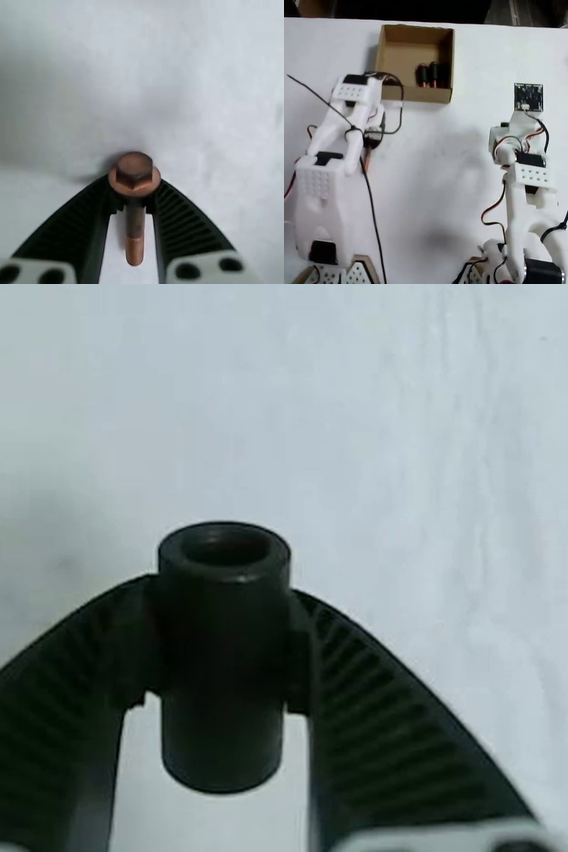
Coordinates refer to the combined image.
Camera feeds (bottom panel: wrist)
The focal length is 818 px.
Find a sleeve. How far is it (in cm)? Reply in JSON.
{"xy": [224, 681], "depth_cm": 12.4}
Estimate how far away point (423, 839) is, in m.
0.08
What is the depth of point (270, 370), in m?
0.20
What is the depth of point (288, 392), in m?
0.20
